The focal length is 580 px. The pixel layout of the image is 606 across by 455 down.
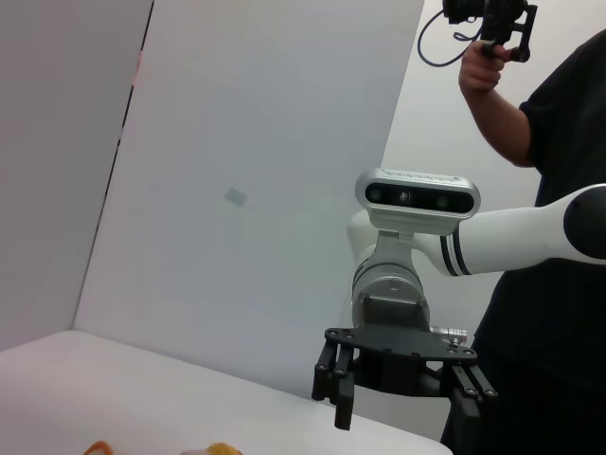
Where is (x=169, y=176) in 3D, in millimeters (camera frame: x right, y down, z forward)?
(-202, -84, 913)

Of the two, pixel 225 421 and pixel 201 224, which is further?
pixel 201 224

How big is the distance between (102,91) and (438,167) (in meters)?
0.970

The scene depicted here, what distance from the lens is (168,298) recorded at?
912 millimetres

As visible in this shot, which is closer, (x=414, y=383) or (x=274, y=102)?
(x=414, y=383)

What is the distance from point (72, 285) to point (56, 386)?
0.777 feet

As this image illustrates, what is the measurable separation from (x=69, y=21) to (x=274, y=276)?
44.5cm

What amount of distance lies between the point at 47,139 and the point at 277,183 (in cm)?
32.8

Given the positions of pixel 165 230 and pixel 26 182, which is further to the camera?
pixel 165 230

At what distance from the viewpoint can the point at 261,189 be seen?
0.894 m

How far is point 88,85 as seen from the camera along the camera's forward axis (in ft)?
2.603

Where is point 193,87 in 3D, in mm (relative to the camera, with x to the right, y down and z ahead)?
(-161, -224, 909)

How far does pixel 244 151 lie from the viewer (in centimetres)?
89.8

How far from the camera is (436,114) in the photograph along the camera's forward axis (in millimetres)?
1546

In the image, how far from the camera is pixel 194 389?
796mm

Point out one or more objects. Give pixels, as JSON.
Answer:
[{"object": "person", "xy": [559, 189]}]

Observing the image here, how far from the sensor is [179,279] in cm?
91.0

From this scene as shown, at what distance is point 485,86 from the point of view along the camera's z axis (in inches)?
35.33
